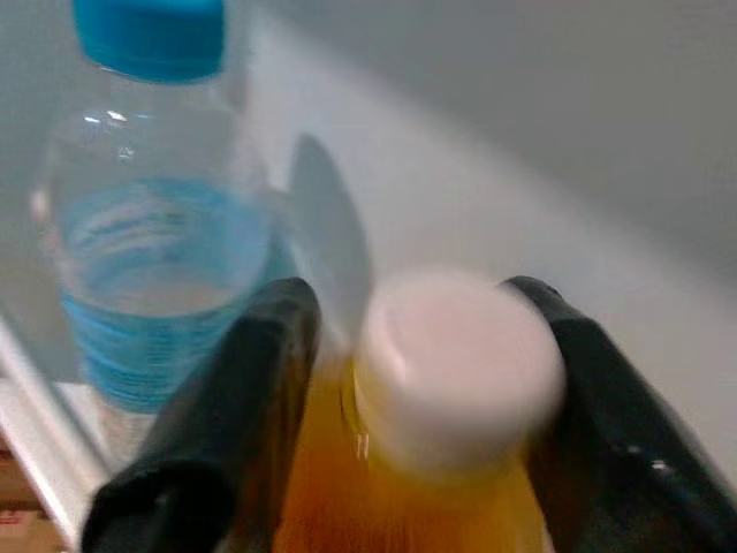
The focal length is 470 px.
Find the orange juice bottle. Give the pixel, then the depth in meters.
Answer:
(438, 462), 0.066 meters

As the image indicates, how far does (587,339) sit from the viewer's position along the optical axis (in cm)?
6.9

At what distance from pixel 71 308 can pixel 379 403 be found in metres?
0.090

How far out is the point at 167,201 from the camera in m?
0.111

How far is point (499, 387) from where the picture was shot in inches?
2.45

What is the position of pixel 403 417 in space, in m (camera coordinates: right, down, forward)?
(0.005, 0.020, 0.064)

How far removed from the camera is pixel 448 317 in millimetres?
70

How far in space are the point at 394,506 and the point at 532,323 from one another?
0.117ft

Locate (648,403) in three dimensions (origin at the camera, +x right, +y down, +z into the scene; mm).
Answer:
(37, 18, 61)

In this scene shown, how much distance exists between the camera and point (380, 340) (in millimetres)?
67

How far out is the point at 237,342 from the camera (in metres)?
0.067

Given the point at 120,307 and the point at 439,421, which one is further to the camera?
the point at 120,307

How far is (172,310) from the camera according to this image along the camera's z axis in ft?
0.375

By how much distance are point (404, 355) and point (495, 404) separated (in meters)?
0.014

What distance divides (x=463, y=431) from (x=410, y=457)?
0.034 feet

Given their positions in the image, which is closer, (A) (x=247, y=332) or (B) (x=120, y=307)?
(A) (x=247, y=332)

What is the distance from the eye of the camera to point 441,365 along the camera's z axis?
0.064 m
